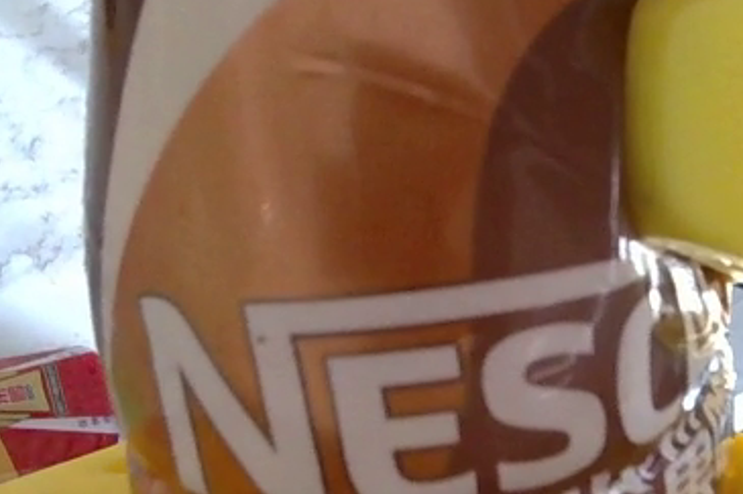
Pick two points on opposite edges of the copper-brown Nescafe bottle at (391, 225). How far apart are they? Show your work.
Physical size ≈ 3.4 cm
Opposite edges: (90, 225), (623, 225)
Size in pixels = 623 - 90 = 533 px
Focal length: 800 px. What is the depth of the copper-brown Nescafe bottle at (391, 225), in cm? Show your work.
Distance = focal length × physical size / size in pixels = 800 × 3.4 / 533 = 5.1 cm
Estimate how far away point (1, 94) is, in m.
0.511
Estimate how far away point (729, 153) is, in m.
0.048
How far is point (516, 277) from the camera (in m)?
0.048
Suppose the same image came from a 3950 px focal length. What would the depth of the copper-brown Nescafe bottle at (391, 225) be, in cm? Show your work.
Distance = focal length × physical size / size in pixels = 3950 × 3.4 / 533 = 25.2 cm
